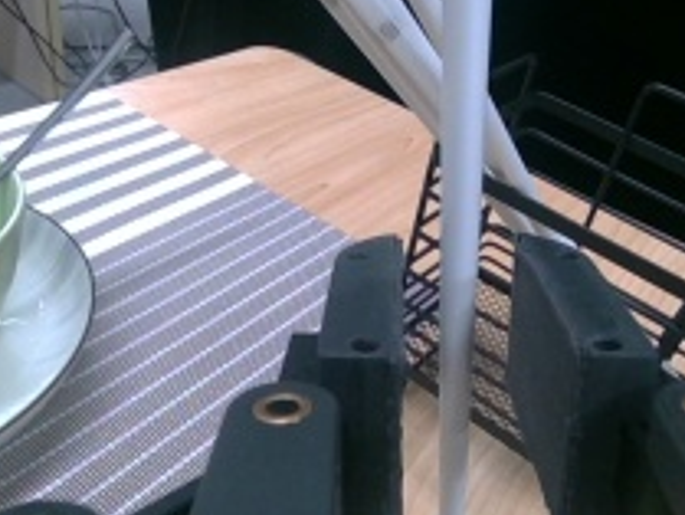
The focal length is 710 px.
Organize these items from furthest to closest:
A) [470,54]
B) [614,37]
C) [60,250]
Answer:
1. [614,37]
2. [60,250]
3. [470,54]

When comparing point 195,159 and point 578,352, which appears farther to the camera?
point 195,159

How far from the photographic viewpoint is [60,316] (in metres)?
0.31

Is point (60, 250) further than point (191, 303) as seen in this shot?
No

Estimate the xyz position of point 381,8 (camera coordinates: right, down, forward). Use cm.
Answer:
(1.1, -7.1, 20.1)

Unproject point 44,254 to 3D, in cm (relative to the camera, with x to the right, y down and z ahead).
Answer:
(-13.5, -0.2, 32.9)

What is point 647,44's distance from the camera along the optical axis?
32.83 inches

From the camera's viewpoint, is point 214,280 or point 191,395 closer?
point 191,395

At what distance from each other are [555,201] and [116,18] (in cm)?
165.1

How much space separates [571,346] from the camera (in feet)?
0.25

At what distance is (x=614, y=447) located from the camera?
0.08 meters

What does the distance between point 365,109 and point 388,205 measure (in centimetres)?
13.1

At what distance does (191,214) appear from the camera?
0.41m

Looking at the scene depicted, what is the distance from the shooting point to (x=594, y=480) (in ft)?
0.26

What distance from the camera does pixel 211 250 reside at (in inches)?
15.17

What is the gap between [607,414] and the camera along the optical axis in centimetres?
7.6

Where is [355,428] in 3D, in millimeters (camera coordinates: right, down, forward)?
(2, 19, 79)

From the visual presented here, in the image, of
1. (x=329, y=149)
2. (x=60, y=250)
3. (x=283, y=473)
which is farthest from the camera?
(x=329, y=149)

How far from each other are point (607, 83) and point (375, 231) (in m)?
0.61

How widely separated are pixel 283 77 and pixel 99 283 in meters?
0.28

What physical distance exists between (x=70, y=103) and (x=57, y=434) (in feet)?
0.43

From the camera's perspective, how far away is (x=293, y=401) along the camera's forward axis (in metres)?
0.07

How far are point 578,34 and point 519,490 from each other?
0.78m
